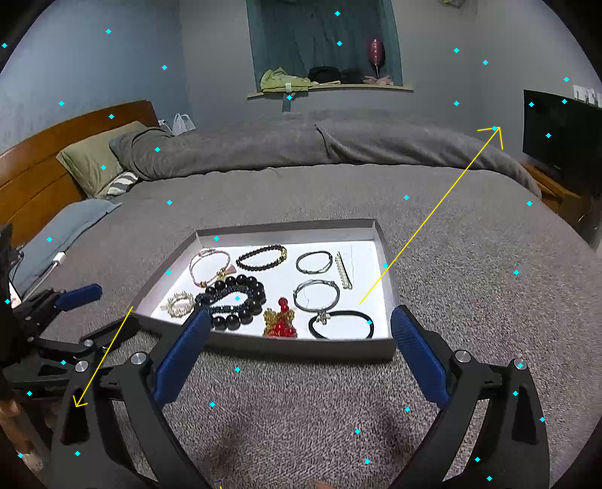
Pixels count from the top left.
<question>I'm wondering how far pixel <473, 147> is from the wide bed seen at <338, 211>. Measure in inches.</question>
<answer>22.9</answer>
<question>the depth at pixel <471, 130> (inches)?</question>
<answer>66.4</answer>
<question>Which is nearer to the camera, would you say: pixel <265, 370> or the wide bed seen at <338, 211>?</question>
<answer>pixel <265, 370></answer>
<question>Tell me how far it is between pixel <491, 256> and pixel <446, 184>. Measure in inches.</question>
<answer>11.8</answer>
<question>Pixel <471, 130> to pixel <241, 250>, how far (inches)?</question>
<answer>103.1</answer>
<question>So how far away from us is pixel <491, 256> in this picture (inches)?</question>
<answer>9.7</answer>
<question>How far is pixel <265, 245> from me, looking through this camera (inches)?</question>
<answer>13.9</answer>
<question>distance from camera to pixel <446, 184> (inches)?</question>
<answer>18.8</answer>
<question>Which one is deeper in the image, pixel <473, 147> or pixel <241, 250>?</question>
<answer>pixel <473, 147></answer>
